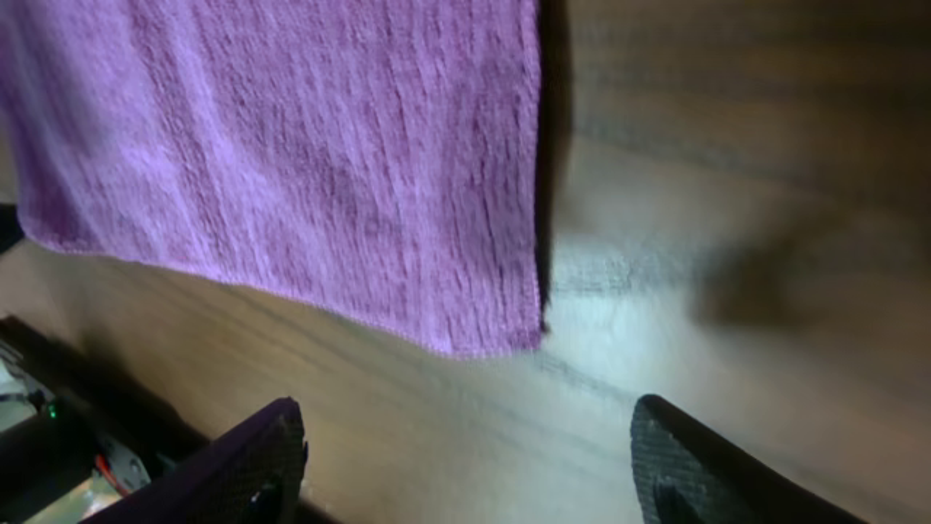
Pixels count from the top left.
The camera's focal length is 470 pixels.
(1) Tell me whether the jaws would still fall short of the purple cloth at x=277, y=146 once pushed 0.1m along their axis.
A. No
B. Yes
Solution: A.
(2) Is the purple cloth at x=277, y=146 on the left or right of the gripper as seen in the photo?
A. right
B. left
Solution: B.
